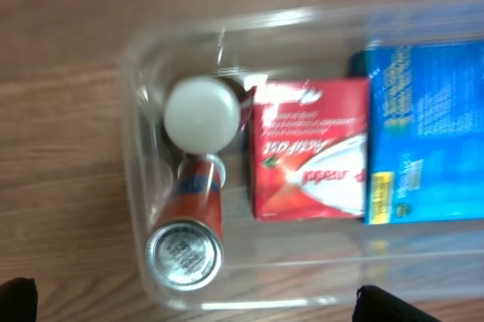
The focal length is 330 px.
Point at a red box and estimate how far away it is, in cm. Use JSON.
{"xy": [307, 144], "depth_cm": 20.6}
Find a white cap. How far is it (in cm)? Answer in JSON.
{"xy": [203, 107], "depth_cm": 12.3}
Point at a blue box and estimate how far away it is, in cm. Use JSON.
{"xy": [439, 82], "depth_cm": 19.6}
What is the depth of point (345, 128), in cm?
20.3
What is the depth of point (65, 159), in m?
0.25
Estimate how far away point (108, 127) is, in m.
0.24
